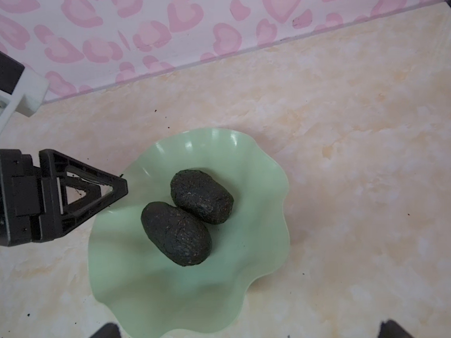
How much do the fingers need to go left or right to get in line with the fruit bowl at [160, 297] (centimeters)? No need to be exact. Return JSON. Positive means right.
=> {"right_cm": -9}
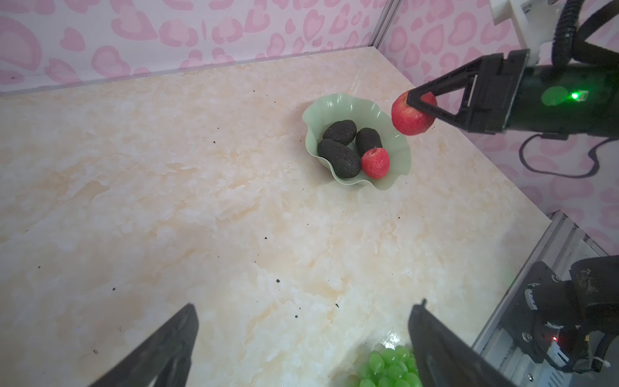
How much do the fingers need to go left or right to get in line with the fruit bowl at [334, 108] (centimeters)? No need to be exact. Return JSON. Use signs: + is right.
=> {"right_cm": 8}
